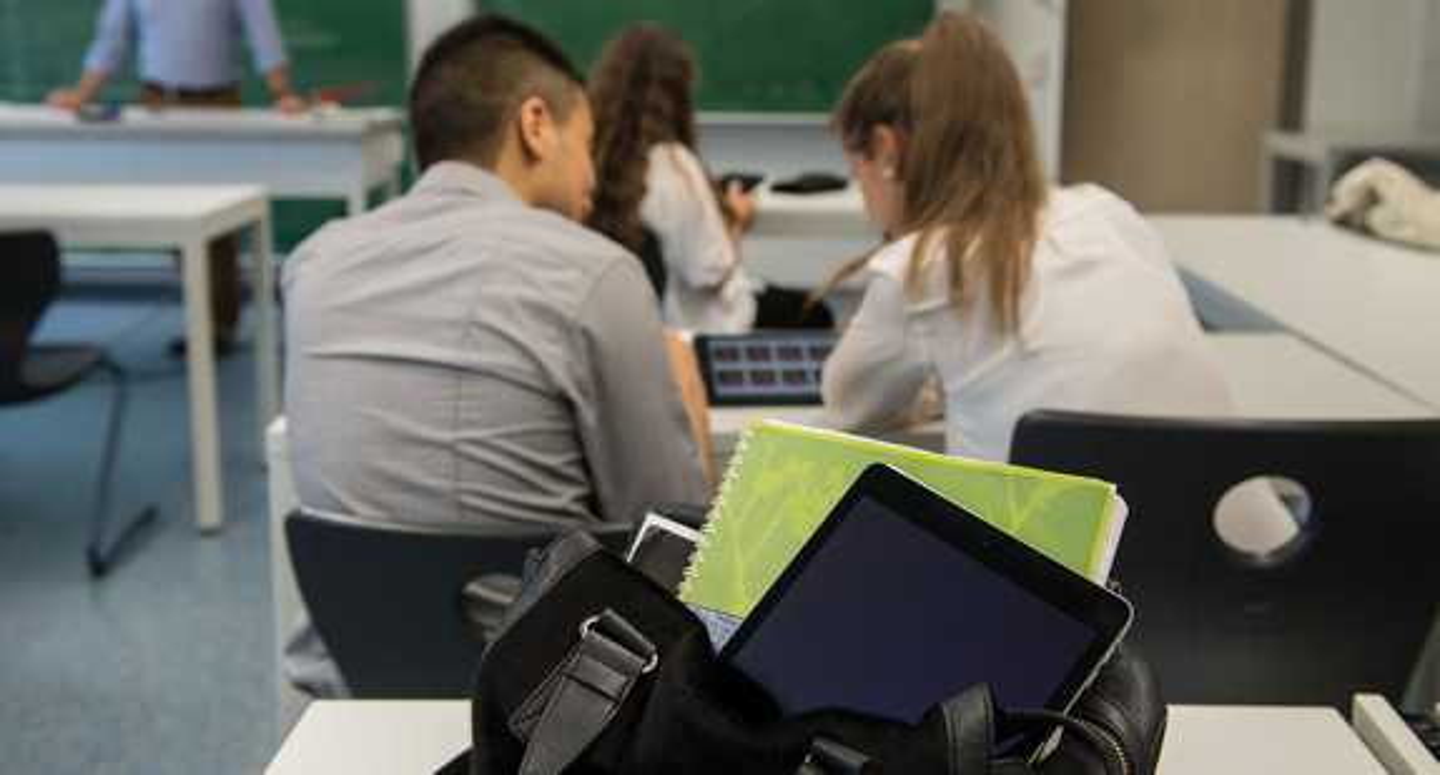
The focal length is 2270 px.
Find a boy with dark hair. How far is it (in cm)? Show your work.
Pixel: (480, 322)
Edge pixels: (329, 693), (500, 21)
Size in pixels = √((500 − 329)² + (693 − 21)²) = 693 px
Real size ≈ 73.2 cm
Distance = focal length × real size ÷ size in pixels = 2270 × 73.2 ÷ 693 = 239.8 cm
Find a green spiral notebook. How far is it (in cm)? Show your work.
Pixel: (831, 462)
Edge pixels: (711, 512), (1122, 502)
Size in pixels = √((1122 − 711)² + (512 − 502)²) = 411 px
Real size ≈ 24.6 cm
Distance = focal length × real size ÷ size in pixels = 2270 × 24.6 ÷ 411 = 135.9 cm
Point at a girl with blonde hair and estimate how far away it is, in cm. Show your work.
Pixel: (999, 267)
Edge pixels: (859, 76), (1250, 548)
Size in pixels = √((1250 − 859)² + (548 − 76)²) = 613 px
Real size ≈ 69.1 cm
Distance = focal length × real size ÷ size in pixels = 2270 × 69.1 ÷ 613 = 255.9 cm
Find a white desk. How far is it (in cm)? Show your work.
Pixel: (1185, 738)
Edge pixels: (289, 738), (1358, 738)
Size in pixels = 1358 − 289 = 1069 px
Real size ≈ 75.1 cm
Distance = focal length × real size ÷ size in pixels = 2270 × 75.1 ÷ 1069 = 159.5 cm
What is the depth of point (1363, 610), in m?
2.163
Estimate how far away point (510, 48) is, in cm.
276.9
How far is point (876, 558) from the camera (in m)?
1.286
